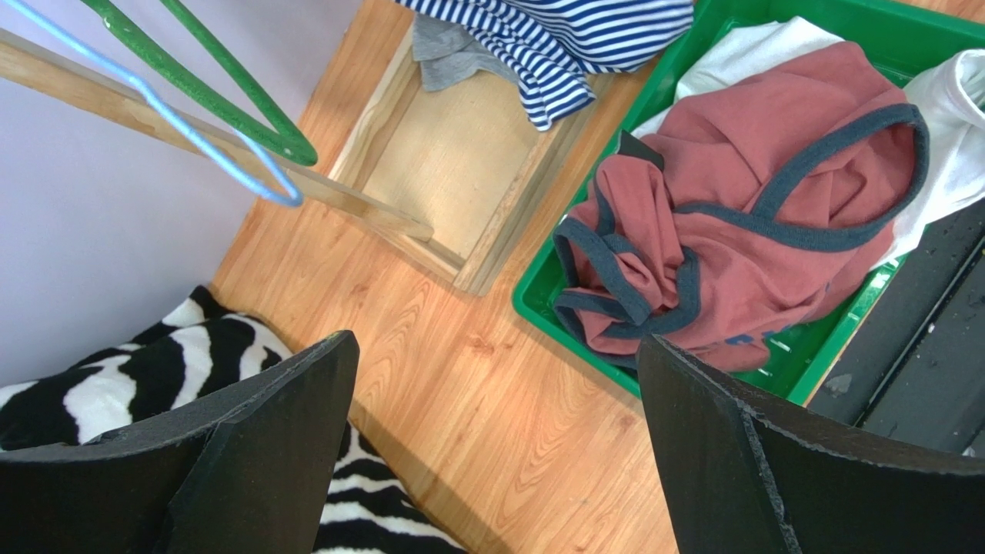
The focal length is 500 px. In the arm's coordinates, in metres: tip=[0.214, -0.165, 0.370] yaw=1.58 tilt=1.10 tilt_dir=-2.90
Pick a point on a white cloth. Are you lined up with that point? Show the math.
White cloth: pixel (945, 91)
Spot straight below the gripper: (654, 364)
Gap right in the image ≈ 0.217 m
Gap up in the image ≈ 0.192 m
Image right, in the arm's axes = (cos(yaw), sin(yaw)) = (cos(1.58), sin(1.58)) = (-0.009, 1.000)
Image up, in the arm's axes = (-sin(yaw), cos(yaw)) = (-1.000, -0.009)
Move = gap right * image right + gap up * image up = 0.217 * (-0.009, 1.000) + 0.192 * (-1.000, -0.009) = (-0.194, 0.215) m
New position = tip + move = (0.214, -0.165) + (-0.194, 0.215) = (0.020, 0.050) m
Distance to move = sqrt((-0.194)^2 + 0.215^2) = 0.290 m
Lined up (within 0.02 m)? 0.290 >= 0.02, so no
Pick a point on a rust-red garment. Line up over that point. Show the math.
Rust-red garment: pixel (719, 245)
Spot straight below the gripper: (654, 364)
Gap right in the image ≈ 0.064 m
Gap up in the image ≈ 0.081 m
Image right, in the arm's axes = (cos(yaw), sin(yaw)) = (cos(1.58), sin(1.58)) = (-0.009, 1.000)
Image up, in the arm's axes = (-sin(yaw), cos(yaw)) = (-1.000, -0.009)
Move = gap right * image right + gap up * image up = 0.064 * (-0.009, 1.000) + 0.081 * (-1.000, -0.009) = (-0.082, 0.063) m
New position = tip + move = (0.214, -0.165) + (-0.082, 0.063) = (0.132, -0.102) m
Distance to move = sqrt((-0.082)^2 + 0.063^2) = 0.103 m
Lined up already (within 0.02 m)? 0.103 >= 0.02, so no
